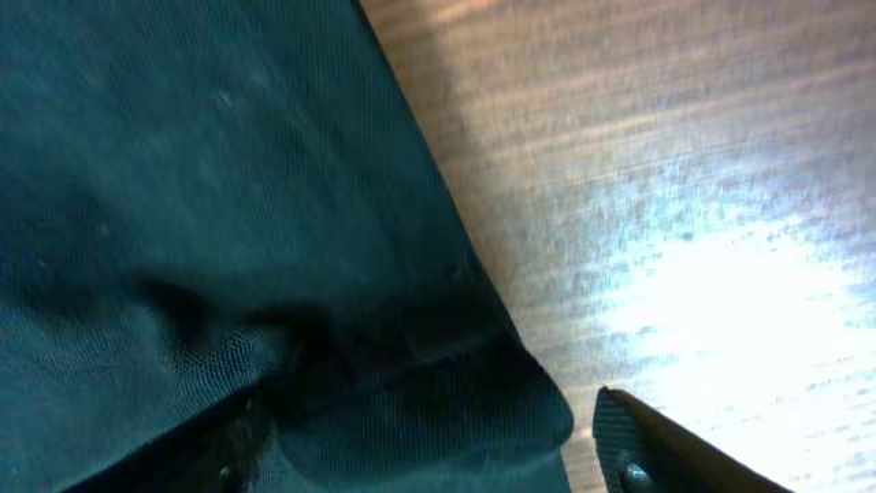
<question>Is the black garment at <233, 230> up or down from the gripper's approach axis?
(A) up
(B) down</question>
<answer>(A)</answer>
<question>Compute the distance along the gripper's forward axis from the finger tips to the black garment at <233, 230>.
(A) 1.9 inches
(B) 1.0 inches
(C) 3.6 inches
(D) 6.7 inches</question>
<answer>(B)</answer>
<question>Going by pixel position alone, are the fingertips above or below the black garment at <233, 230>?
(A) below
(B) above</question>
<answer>(A)</answer>
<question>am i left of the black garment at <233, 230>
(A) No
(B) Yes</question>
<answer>(A)</answer>
